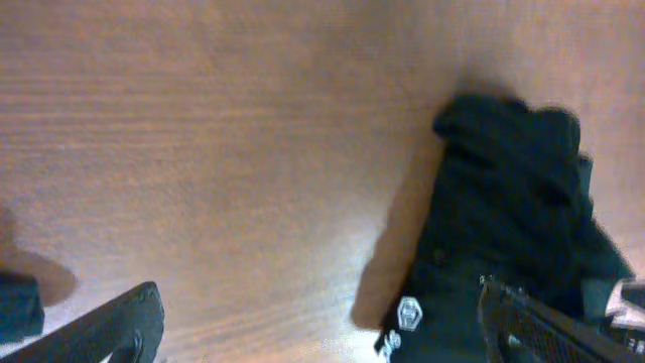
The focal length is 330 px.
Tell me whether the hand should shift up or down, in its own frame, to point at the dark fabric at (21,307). down
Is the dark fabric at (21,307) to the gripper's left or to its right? left
